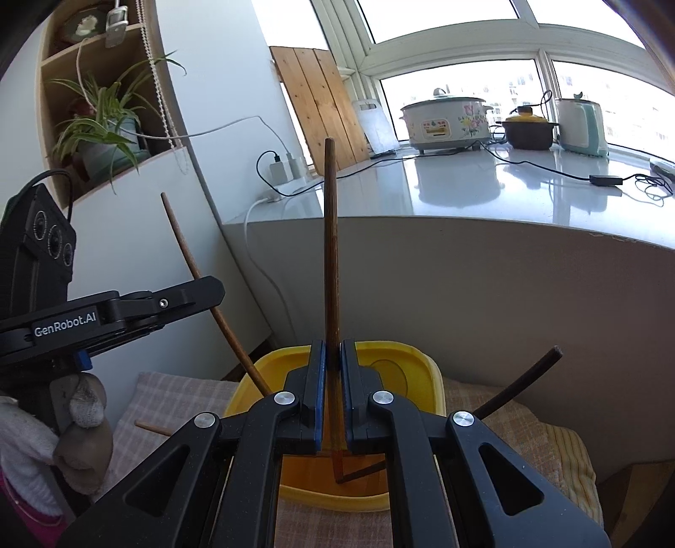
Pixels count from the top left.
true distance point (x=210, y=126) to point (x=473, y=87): 0.83 metres
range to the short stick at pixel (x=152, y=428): 0.30 metres
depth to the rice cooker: 0.52 metres
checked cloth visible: True
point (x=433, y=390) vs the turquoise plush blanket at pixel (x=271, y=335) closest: No turquoise plush blanket in this image
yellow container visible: True
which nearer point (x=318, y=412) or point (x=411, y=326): Point (x=318, y=412)
